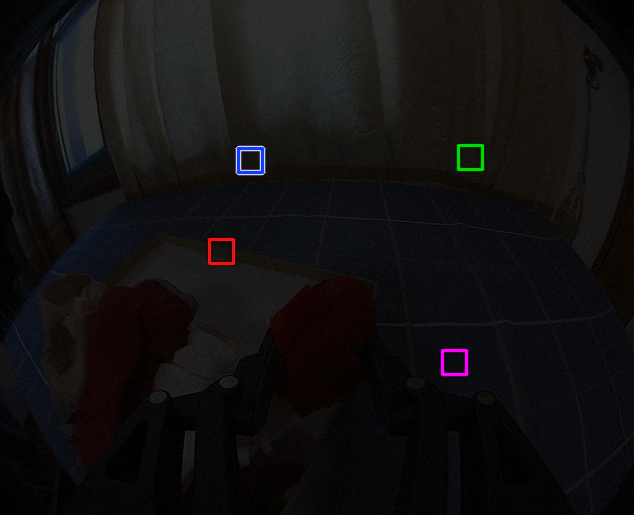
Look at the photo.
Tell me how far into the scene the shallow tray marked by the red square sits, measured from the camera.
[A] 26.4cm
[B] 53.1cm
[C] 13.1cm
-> A
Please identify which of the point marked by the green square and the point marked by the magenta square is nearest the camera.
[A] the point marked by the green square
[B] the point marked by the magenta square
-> B
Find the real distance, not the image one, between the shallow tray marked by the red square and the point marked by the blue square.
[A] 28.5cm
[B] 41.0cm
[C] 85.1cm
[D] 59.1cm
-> A
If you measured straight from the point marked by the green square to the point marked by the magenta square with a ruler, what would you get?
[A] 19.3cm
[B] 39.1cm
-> B
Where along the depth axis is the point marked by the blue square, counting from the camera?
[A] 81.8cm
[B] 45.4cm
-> B
